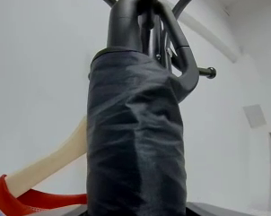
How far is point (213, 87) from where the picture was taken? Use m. 0.862 metres.
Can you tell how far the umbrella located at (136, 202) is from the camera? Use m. 0.064 metres.
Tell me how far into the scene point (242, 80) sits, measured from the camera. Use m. 1.164 metres.
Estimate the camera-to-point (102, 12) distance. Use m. 0.601 metres.
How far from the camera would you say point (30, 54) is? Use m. 0.395 metres.
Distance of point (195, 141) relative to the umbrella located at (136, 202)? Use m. 0.637 metres.
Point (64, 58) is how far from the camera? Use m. 0.446 metres.
